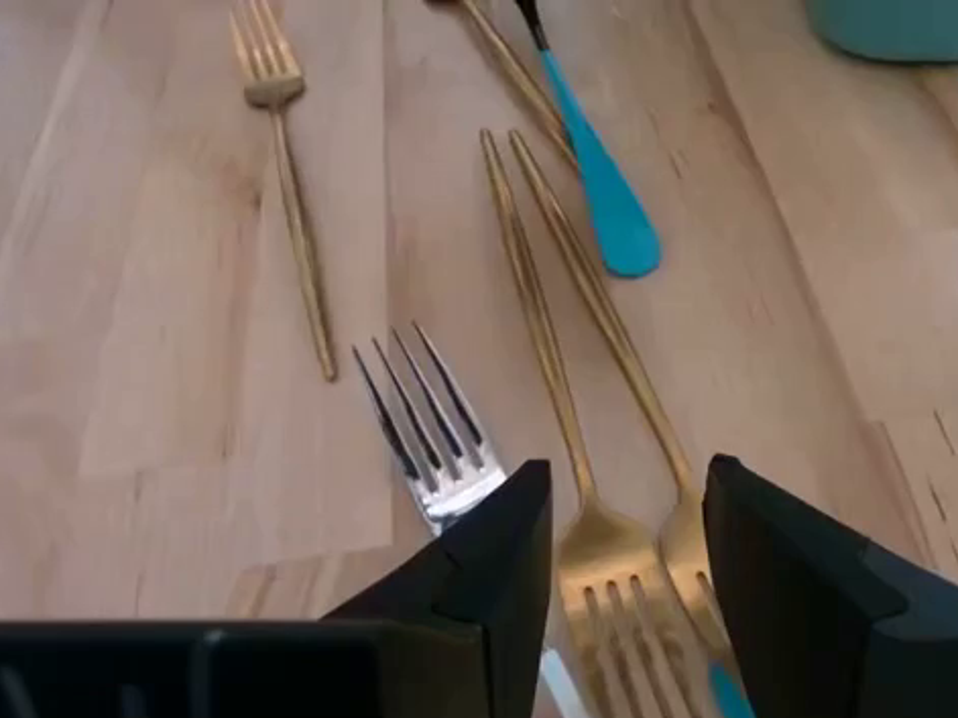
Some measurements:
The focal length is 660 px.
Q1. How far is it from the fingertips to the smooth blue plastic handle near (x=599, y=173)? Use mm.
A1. About 156mm

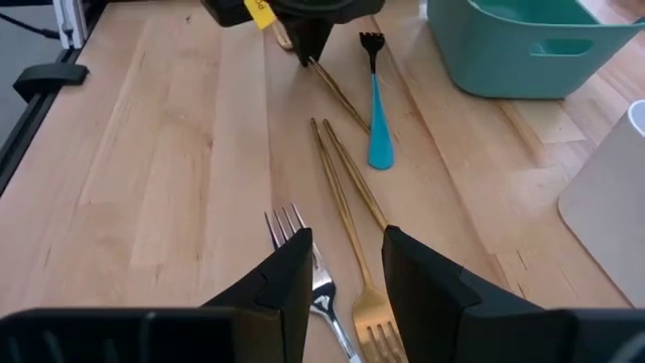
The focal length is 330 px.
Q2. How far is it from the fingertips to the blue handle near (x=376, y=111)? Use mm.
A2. About 207mm

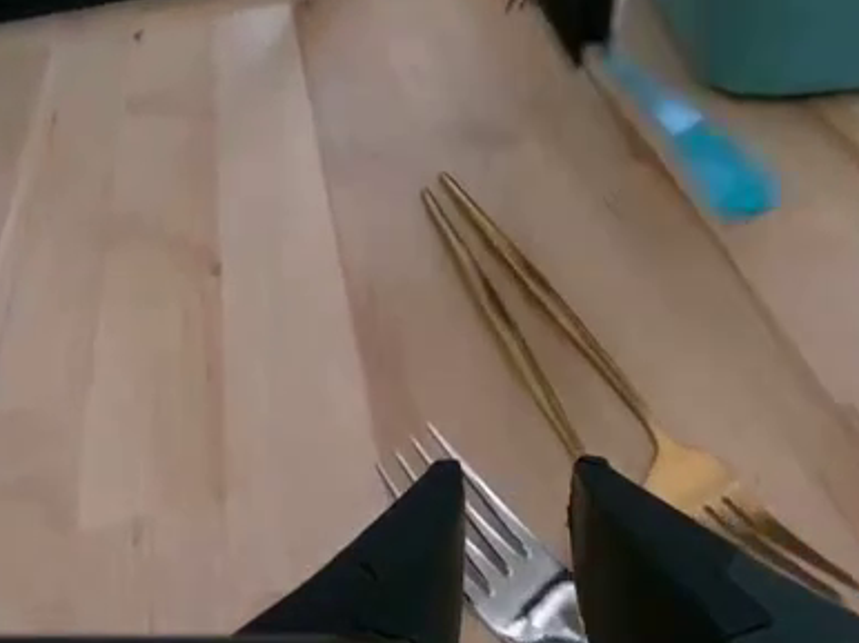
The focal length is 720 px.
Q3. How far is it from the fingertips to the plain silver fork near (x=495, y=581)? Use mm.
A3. About 88mm

